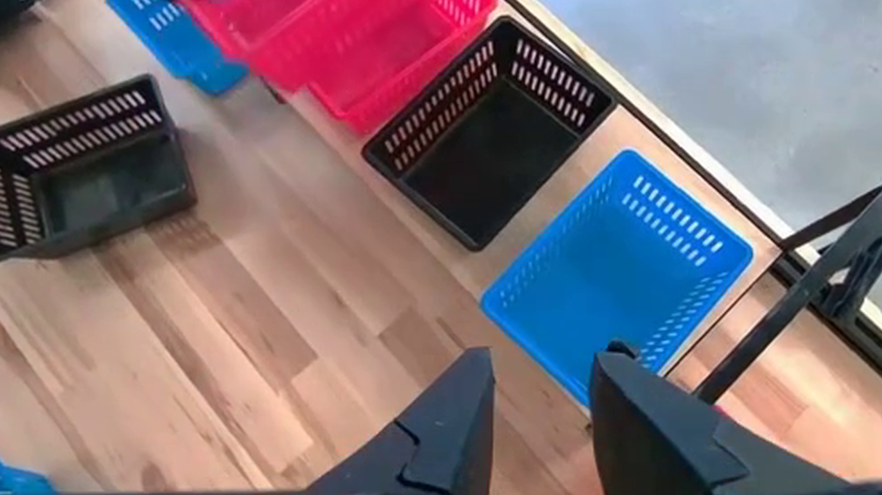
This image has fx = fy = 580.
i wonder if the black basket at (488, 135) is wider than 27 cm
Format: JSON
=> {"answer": false}
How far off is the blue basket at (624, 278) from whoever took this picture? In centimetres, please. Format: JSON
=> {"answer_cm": 44.5}
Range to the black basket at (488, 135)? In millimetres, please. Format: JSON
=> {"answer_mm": 471}
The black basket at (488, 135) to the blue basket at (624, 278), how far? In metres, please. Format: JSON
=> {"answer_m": 0.157}
